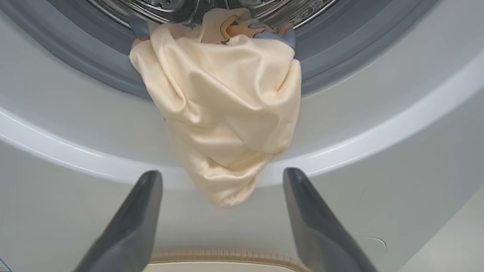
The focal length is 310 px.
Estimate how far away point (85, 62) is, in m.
0.192
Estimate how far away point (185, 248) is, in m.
0.327
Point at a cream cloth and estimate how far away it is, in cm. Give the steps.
Position in the image: (221, 76)
Edge pixels: (167, 127), (299, 64)
Apparent span = sqrt((299 - 167)**2 + (127 - 64)**2) = 146 px
True span ~ 8.5 cm
Distance from the camera = focal length * true span / apparent span = 310 * 8.5 / 146 = 18.0 cm
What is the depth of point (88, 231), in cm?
28.2
